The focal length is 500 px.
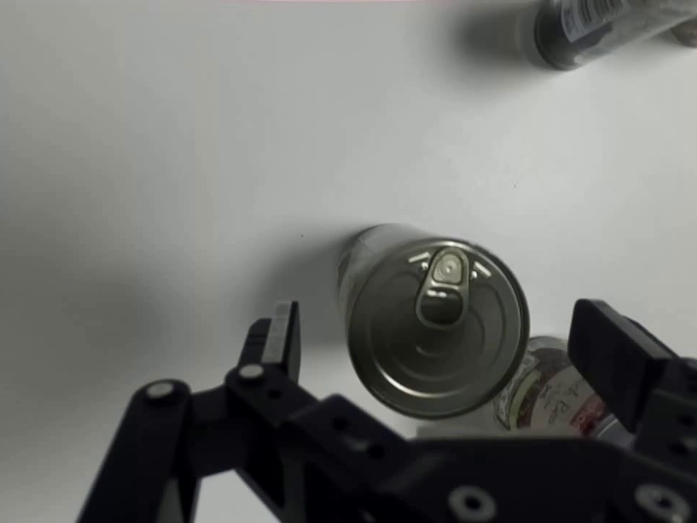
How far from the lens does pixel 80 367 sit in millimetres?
296

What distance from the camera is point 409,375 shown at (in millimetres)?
151

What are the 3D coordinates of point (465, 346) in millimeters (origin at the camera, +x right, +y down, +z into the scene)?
(35, 26, 152)

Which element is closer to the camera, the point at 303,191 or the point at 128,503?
the point at 128,503

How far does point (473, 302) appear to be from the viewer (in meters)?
0.15

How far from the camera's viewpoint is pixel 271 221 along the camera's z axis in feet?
0.96

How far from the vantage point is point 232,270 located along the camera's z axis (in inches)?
11.63

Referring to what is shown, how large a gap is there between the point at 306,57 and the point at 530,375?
0.709ft

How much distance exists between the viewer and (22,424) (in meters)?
0.30

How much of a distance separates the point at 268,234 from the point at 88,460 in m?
0.18

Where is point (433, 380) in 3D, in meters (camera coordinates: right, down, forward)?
(0.026, 0.036, 0.151)

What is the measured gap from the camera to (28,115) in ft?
0.90

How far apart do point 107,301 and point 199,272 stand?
0.186 feet

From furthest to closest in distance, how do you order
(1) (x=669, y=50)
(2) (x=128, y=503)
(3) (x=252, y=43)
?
(1) (x=669, y=50) → (3) (x=252, y=43) → (2) (x=128, y=503)

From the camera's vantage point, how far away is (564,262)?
1.025 feet

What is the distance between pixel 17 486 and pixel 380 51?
34.2 centimetres

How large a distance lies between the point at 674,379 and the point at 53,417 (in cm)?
32.1

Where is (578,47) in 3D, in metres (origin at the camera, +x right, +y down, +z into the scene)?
(0.120, -0.112, 0.262)

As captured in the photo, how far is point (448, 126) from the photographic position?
295 mm

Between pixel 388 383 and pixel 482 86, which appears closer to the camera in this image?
pixel 388 383

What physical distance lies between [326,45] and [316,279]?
135 mm

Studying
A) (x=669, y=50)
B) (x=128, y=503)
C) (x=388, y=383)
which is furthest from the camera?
(x=669, y=50)
